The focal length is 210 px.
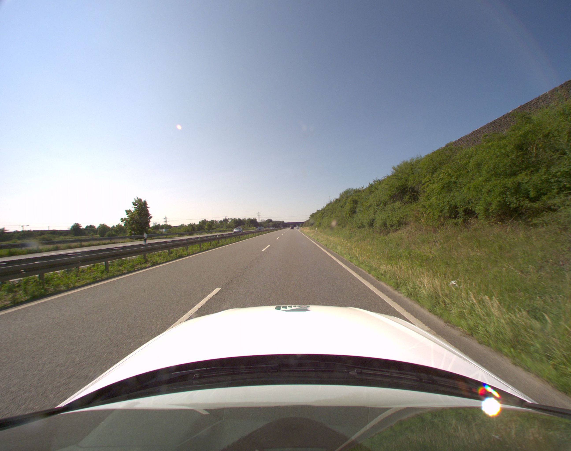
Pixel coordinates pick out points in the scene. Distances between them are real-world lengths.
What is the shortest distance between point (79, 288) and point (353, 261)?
852 centimetres

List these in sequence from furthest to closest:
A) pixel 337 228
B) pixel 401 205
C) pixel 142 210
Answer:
pixel 142 210
pixel 337 228
pixel 401 205

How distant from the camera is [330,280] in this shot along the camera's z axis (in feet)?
19.3

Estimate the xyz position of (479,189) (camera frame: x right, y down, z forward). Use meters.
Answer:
(6.55, -1.18, 7.38)

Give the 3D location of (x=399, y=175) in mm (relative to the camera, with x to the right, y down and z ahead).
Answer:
(9113, -4003, 17641)

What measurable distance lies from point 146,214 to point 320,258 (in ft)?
116

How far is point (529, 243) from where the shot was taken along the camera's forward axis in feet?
19.2

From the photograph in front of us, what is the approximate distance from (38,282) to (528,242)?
13.5 meters

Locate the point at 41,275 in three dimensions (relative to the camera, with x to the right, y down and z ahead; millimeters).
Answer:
(-7247, 1469, 6235)

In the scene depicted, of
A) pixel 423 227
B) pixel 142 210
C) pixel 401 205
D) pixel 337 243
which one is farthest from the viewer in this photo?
pixel 142 210

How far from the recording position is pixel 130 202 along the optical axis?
34.5 m

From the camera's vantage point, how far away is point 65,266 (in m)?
6.05

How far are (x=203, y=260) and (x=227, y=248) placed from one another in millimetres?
5258

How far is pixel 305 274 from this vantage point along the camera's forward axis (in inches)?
261

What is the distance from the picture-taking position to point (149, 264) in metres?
9.37

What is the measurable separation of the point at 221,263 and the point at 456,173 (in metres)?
11.1

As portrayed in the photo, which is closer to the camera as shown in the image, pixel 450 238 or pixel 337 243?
pixel 450 238

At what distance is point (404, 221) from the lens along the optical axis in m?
14.3

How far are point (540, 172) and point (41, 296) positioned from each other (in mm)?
13483

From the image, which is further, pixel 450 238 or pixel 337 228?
pixel 337 228

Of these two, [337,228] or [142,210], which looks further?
[142,210]

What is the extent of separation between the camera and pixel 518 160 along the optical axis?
24.0 ft

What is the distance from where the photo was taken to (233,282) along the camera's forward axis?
5.86 meters
